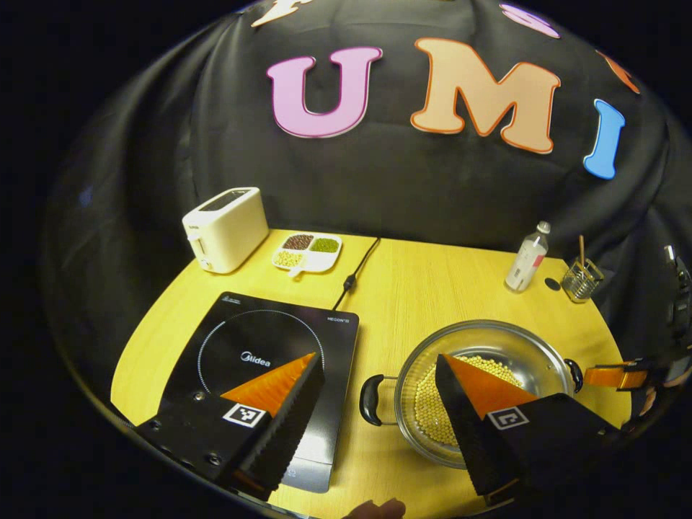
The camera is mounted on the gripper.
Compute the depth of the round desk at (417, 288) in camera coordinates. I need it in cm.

45.7 cm

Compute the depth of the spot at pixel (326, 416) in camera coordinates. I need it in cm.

21.8 cm

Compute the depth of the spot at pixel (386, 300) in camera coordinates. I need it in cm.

43.6 cm

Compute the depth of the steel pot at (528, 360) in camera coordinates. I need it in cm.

22.6 cm

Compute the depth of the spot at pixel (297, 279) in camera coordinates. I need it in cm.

50.1 cm

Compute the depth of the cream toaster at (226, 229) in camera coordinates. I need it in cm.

47.1 cm

